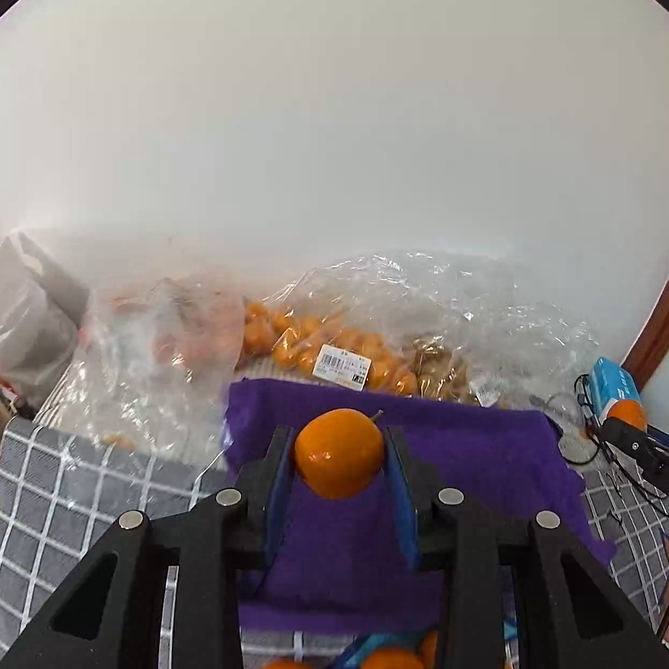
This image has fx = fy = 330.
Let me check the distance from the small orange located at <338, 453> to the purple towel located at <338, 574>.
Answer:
0.164 m.
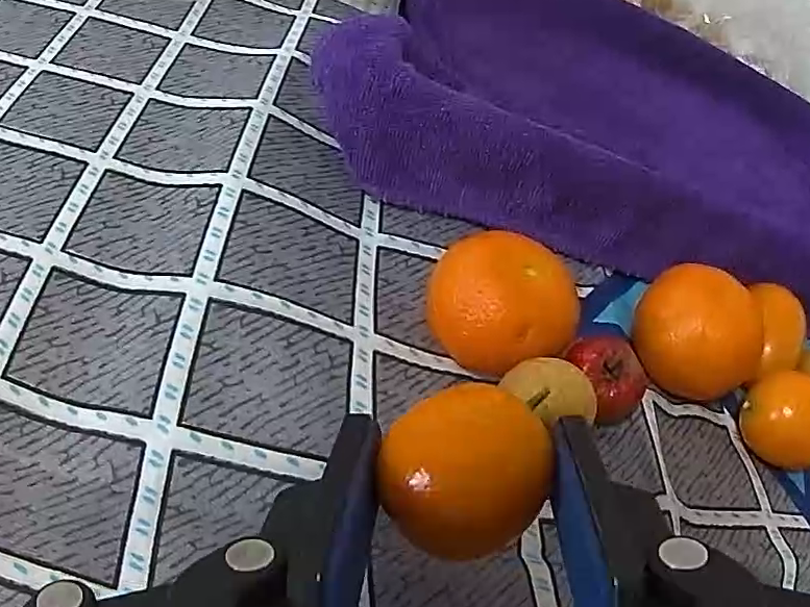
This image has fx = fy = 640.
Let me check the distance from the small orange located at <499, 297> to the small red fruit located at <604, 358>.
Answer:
0.033 m.
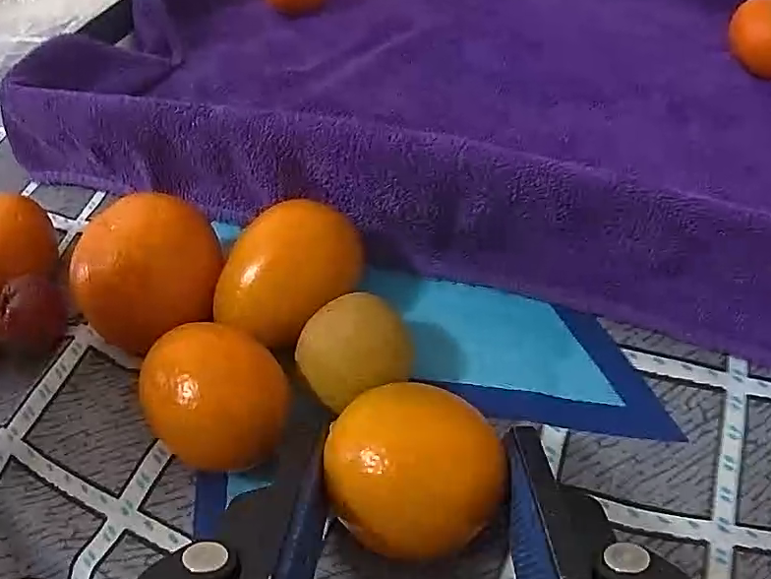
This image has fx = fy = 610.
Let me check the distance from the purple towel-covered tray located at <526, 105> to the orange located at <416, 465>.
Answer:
0.144 m.
